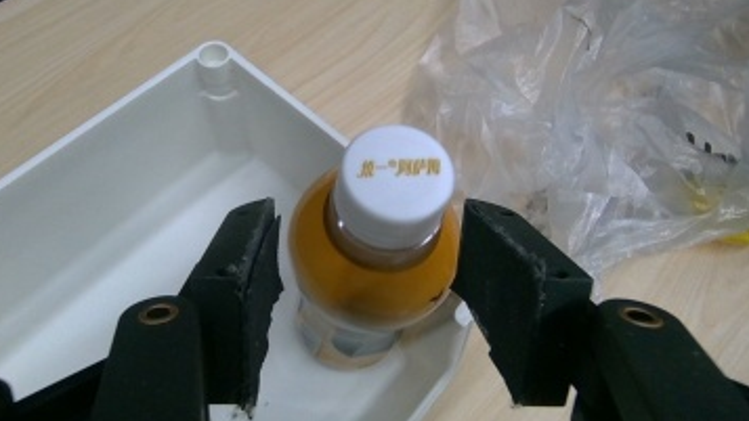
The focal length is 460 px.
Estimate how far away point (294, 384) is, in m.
0.249
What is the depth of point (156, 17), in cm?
36.5
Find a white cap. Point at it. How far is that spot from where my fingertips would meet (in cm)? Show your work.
Where the fingertips would meet: pixel (368, 237), depth ≈ 11.4 cm
White cap: pixel (393, 185), depth ≈ 11.3 cm
Forward = object depth − fingertip depth = 11.3 − 11.4 = -0.1 cm
Right of the fingertips ≈ 0.6 cm
Down from the fingertips ≈ -1.3 cm
Straight-line distance = √(forward² + right² + down²) = √((-0.1)² + 0.6² + (-1.3)²) = 1.4 cm
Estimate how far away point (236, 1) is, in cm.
37.6
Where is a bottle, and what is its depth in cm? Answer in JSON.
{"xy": [376, 271], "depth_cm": 13.3}
